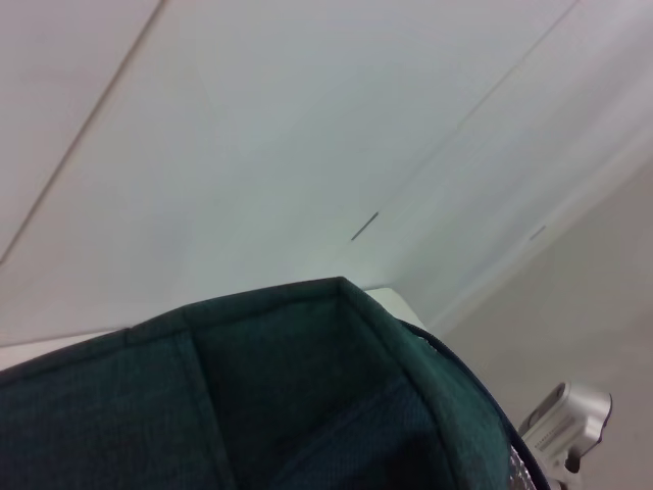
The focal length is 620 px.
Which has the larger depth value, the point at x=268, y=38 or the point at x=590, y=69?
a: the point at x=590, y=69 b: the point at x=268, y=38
a: the point at x=590, y=69
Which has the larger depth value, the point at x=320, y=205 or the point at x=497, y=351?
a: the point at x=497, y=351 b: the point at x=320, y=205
a: the point at x=497, y=351
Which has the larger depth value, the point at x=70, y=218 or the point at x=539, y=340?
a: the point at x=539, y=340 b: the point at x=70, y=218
a: the point at x=539, y=340
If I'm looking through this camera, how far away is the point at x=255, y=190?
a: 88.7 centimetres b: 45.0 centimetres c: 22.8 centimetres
b: 45.0 centimetres
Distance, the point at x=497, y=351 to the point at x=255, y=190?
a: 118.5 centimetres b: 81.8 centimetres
a: 118.5 centimetres
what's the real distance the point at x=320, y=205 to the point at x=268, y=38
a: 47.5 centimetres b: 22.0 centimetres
b: 22.0 centimetres
